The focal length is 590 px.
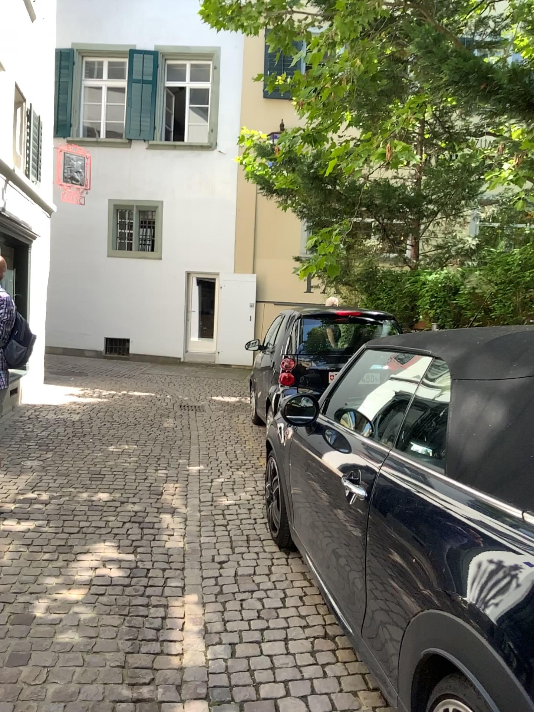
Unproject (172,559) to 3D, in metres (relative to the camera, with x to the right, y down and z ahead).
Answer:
(-0.56, 1.19, 3.44)

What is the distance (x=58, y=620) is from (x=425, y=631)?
1869 mm

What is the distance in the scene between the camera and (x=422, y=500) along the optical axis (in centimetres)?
167

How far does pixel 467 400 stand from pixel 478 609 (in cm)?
61

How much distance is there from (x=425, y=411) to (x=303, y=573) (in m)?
1.79

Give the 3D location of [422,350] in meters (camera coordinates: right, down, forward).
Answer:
(0.54, -0.01, 2.06)

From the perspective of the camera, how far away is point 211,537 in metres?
3.79

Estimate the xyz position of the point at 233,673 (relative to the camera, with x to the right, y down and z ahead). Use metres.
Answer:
(-0.14, 1.28, 2.38)

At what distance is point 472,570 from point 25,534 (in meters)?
3.09

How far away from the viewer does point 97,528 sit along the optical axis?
12.5ft

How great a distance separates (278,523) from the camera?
152 inches

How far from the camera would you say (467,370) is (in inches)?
71.6

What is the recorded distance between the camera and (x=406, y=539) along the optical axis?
5.52 feet

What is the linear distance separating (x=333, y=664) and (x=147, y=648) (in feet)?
2.59

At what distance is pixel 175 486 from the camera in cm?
475

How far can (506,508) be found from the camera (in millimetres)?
1408

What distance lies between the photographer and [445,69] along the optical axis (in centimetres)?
430
